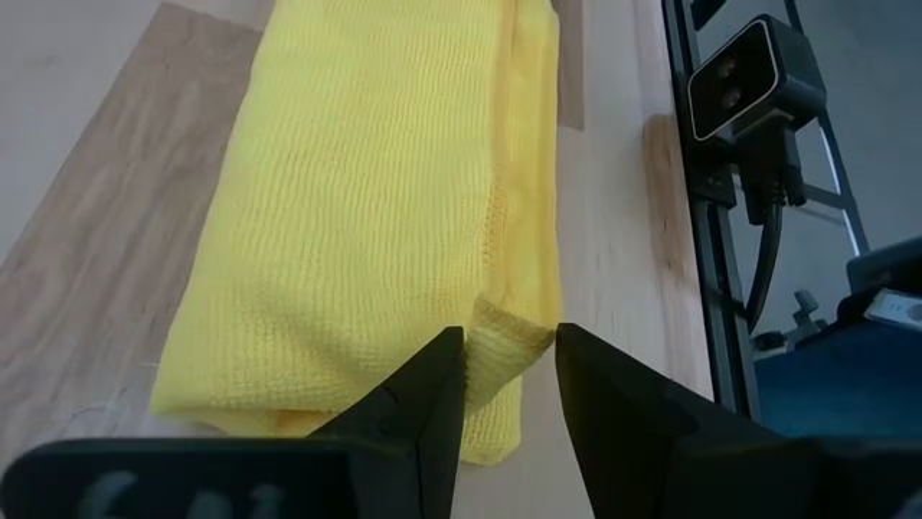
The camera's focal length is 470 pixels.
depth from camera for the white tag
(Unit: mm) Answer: 213
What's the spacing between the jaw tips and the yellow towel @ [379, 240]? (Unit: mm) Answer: 45
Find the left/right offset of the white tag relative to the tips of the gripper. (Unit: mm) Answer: right: 188
